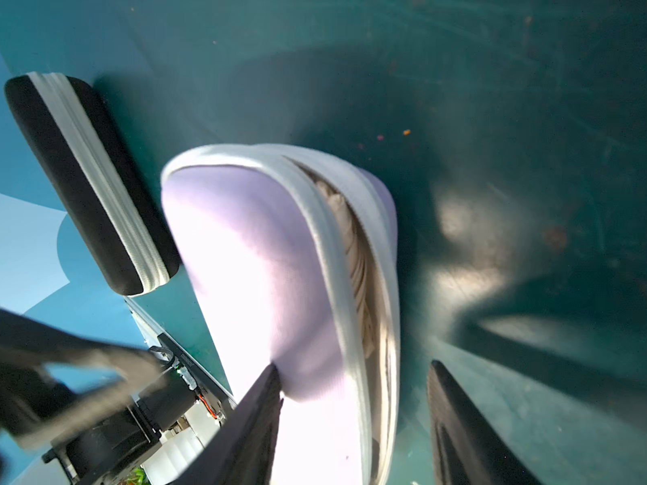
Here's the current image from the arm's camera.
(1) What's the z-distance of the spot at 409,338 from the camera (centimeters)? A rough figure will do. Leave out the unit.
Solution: 11
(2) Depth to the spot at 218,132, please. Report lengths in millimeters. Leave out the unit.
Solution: 137
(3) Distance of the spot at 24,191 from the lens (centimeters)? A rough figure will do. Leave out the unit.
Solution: 51
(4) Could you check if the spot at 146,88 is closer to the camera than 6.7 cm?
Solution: No
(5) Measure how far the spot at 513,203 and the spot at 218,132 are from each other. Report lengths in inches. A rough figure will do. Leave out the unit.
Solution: 5
